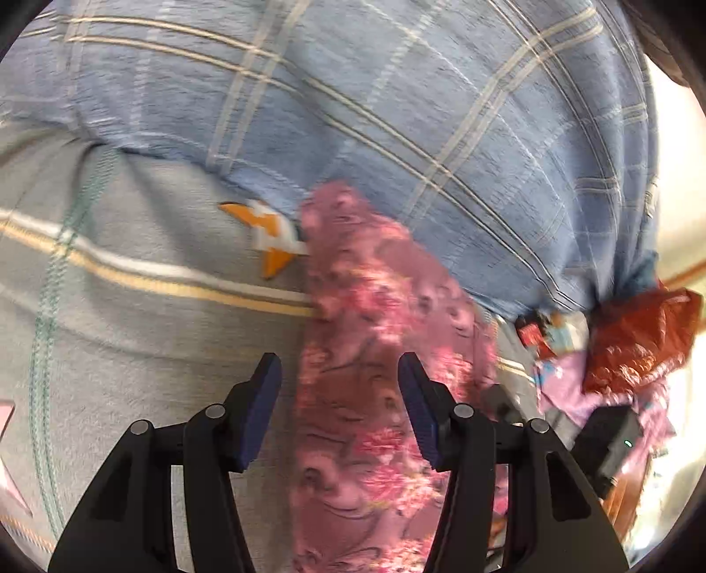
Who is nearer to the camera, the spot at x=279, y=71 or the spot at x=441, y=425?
The spot at x=441, y=425 sits closer.

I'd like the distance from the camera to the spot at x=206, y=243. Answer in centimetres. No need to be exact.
Depth: 14 centimetres.

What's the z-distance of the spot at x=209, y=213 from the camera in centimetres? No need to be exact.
That's 15 centimetres.

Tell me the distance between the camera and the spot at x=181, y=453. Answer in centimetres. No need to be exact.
That's 6 centimetres.

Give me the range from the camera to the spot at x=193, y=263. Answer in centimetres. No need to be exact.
Roughly 14 centimetres from the viewpoint.

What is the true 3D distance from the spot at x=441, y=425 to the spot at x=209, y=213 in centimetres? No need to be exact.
Around 17 centimetres, point to point.

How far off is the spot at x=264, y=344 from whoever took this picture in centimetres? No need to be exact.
I'd estimate 15 centimetres.

